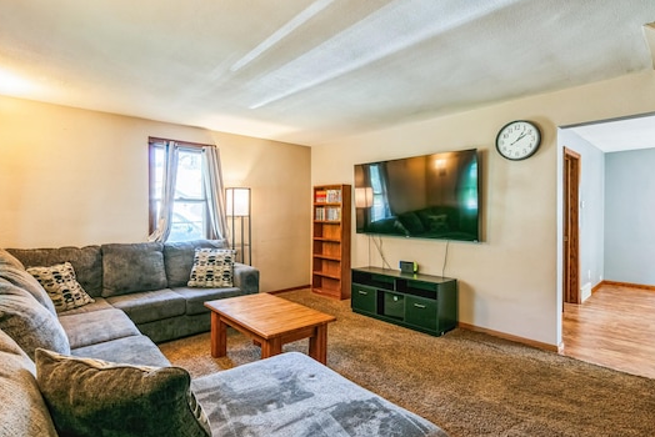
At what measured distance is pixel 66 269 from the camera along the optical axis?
10.1 feet

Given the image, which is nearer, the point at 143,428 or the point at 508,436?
the point at 143,428

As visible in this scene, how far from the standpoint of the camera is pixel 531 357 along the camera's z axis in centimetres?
305

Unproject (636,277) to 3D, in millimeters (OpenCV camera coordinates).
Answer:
(5007, 950, 5752)

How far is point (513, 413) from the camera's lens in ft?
7.28

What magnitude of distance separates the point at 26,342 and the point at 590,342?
169 inches

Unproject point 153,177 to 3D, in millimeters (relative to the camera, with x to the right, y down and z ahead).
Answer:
(-2091, -492, 4094)

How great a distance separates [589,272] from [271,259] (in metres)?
4.78

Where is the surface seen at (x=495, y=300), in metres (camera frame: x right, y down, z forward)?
(1.69, 0.82, 3.57)

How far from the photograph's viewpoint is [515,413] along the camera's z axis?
7.28ft

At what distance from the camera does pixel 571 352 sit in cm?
318

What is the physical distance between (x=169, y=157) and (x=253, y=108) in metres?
1.34

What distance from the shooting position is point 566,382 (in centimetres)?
262

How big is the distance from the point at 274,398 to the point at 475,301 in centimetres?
285

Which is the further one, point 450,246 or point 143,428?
point 450,246

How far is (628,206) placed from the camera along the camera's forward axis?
19.1 ft

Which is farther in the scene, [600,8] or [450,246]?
[450,246]

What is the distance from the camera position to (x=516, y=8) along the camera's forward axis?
5.95 feet

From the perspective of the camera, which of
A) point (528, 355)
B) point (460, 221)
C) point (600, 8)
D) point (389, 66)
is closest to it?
point (600, 8)

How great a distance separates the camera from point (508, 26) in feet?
6.55

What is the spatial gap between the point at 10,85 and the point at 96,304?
80.9 inches

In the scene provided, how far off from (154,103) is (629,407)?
450 cm

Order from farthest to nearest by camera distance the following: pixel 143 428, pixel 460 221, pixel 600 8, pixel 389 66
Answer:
pixel 460 221
pixel 389 66
pixel 600 8
pixel 143 428
